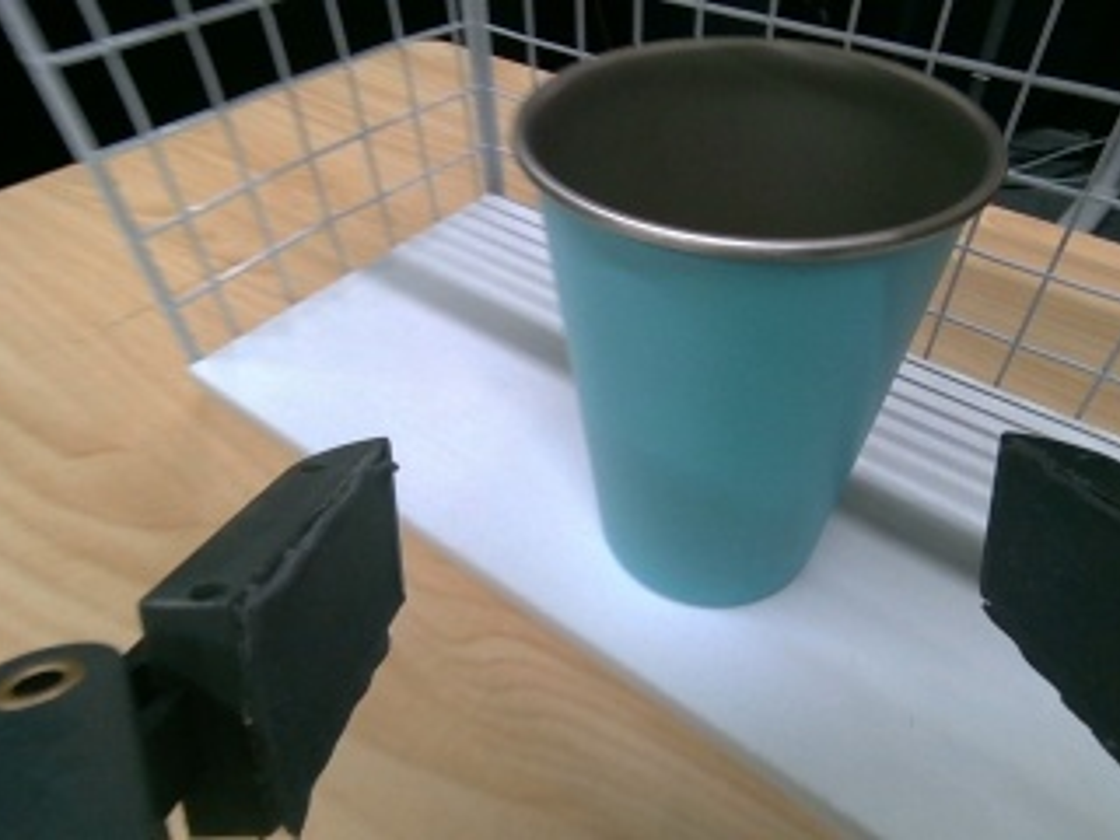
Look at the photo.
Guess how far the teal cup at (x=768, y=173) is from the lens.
about 176 mm
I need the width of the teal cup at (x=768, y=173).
about 75 mm
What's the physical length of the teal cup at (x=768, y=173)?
about 107 mm
